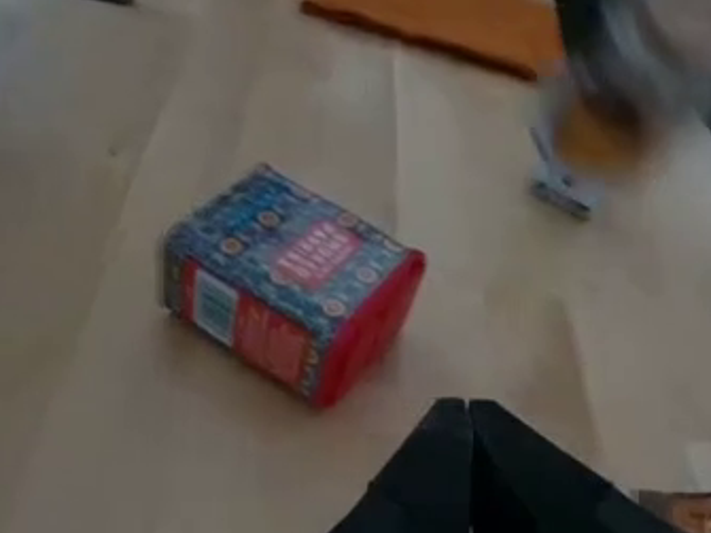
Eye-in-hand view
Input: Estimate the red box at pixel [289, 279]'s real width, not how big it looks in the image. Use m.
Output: I'd estimate 0.093 m.
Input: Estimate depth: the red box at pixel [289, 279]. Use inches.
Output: That's 9.7 in.
